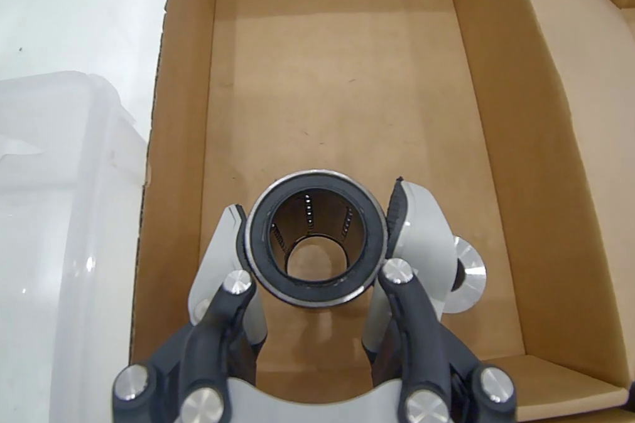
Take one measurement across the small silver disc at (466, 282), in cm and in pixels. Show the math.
True size ~ 3.2 cm
Opposite edges: (462, 312), (472, 246)
Size in the image = sqrt((472 - 462)**2 + (312 - 246)**2) = 67 px
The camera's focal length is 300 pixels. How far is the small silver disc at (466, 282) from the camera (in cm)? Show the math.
Depth = focal length * true size / size in the image = 300 * 3.2 / 67 = 14.3 cm
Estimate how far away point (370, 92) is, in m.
0.226
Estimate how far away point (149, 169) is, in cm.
14.2
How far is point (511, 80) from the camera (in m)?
0.188
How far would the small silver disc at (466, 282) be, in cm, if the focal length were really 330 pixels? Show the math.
Depth = focal length * true size / size in the image = 330 * 3.2 / 67 = 15.8 cm
